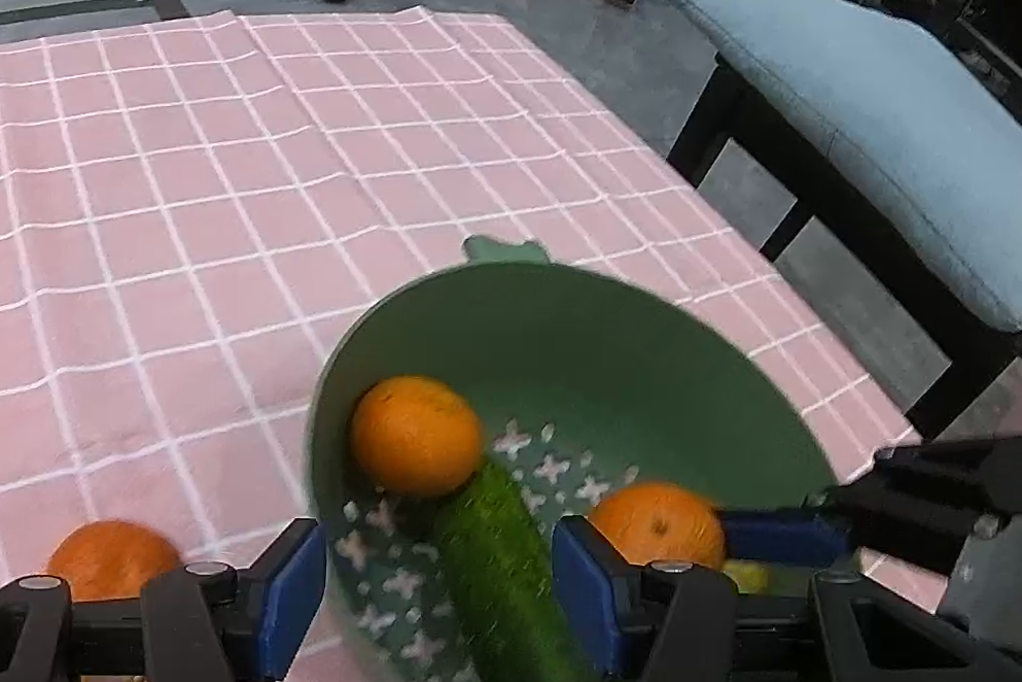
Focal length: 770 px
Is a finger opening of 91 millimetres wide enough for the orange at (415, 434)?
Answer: yes
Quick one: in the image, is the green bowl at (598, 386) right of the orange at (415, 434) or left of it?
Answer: right
